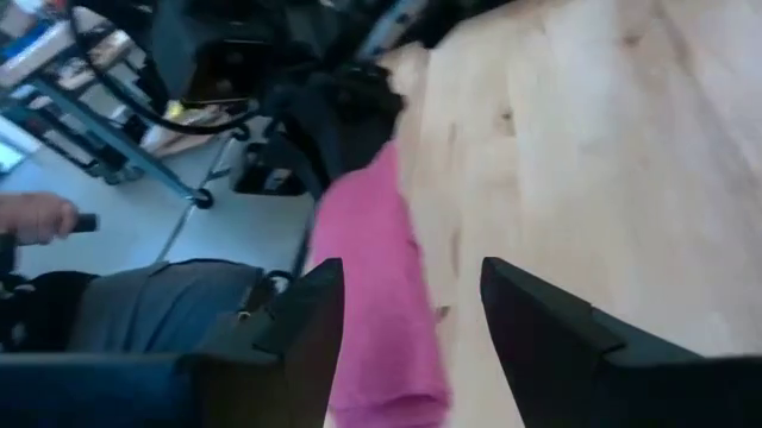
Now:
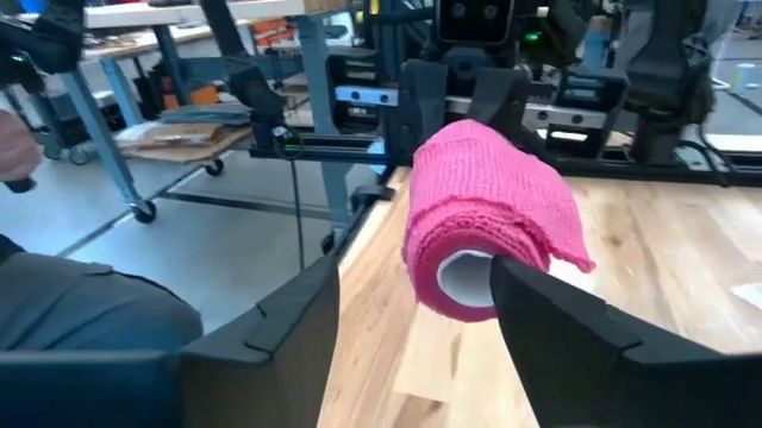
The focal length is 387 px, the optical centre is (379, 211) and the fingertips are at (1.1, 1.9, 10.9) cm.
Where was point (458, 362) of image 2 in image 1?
[460, 256]
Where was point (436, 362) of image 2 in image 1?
[438, 261]
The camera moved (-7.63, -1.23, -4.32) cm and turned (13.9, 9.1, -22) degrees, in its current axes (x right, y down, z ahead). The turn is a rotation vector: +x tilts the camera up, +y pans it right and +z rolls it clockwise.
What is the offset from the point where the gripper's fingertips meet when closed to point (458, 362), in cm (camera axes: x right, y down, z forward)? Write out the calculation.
Match in image 1: (460, 256)
Lens distortion: small
Without the rotation = (460, 256) rotated by (-13.9, -9.1, 22) degrees = (360, 369)
Disparity in x = 360 − 458 = -98 px
Pixels from centre = 360 − 379 = -19 px
Depth = (focal length × move right − pixels from centre × move ahead) ÷ disparity = (387 × (-7.63) − (-19) × (-4.32)) ÷ (-98) = (-2952.81 − 82.08) ÷ (-98) = -3034.89 ÷ (-98) = 31.0 cm
Right of the camera = (x − centre x) × depth ÷ focal length = (458 − 379) × 31.0 ÷ 387 = 6.3 cm
Down from the camera = (y − centre y) × depth ÷ focal length = (362 − 211) × 31.0 ÷ 387 = 12.1 cm
Offset = (right, down, depth) − fingertips = (6.3, 12.1, 31.0) − (1.1, 1.9, 10.9) = (5.2, 10.2, 20.1) cm
Would closing now pinch that exact spot? no
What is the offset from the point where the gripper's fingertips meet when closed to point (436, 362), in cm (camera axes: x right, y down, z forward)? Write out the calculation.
Match in image 1: (438, 261)
Lens distortion: small
Without the rotation = (438, 261) rotated by (-13.9, -9.1, 22) degrees = (336, 367)
Disparity in x = 336 − 436 = -100 px
Pixels from centre = 336 − 379 = -43 px
Depth = (focal length × move right − pixels from centre × move ahead) ÷ disparity = (387 × (-7.63) − (-43) × (-4.32)) ÷ (-100) = (-2952.81 − 185.76) ÷ (-100) = -3138.57 ÷ (-100) = 31.4 cm
Right of the camera = (x − centre x) × depth ÷ focal length = (436 − 379) × 31.4 ÷ 387 = 4.6 cm
Down from the camera = (y − centre y) × depth ÷ focal length = (362 − 211) × 31.4 ÷ 387 = 12.3 cm
Offset = (right, down, depth) − fingertips = (4.6, 12.3, 31.4) − (1.1, 1.9, 10.9) = (3.5, 10.4, 20.5) cm
Would closing now pinch that exact spot? no
